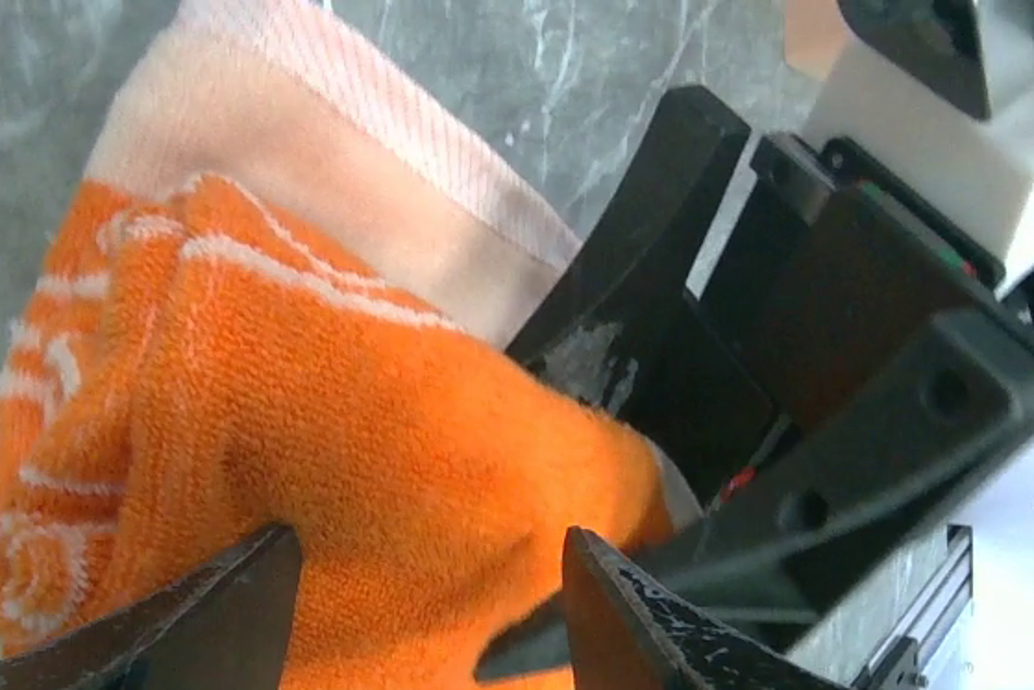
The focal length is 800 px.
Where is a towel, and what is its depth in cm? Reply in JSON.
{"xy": [306, 259], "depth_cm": 15.1}
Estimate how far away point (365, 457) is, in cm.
14.8
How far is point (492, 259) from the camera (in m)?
0.240
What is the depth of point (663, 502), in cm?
19.2
